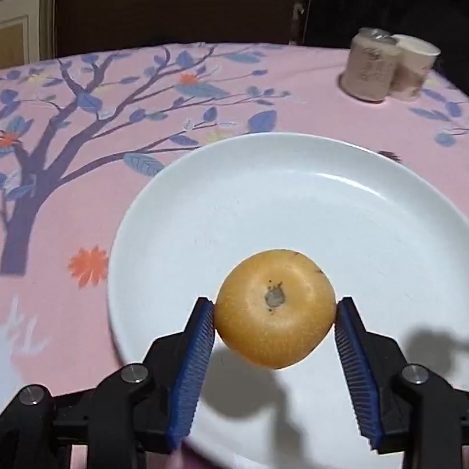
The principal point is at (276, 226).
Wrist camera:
> Where in 3D space is the pale yellow pear, relative to the camera? Use the camera axes x forward, y left, z up and give the answer in inches.
(4.4, 0.0, -1.2)
